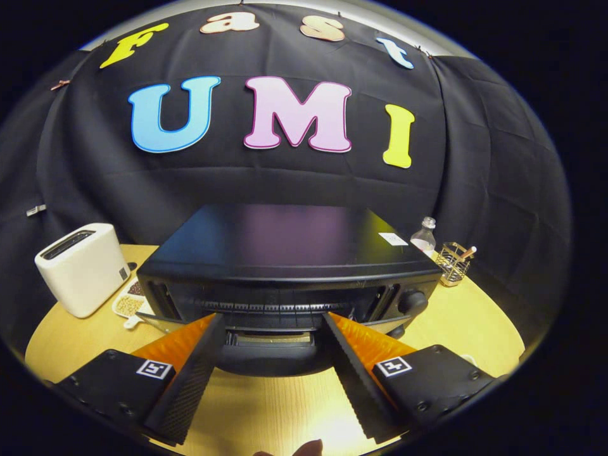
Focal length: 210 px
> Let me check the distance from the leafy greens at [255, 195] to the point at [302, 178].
The camera can't see the leafy greens from here.
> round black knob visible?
Yes
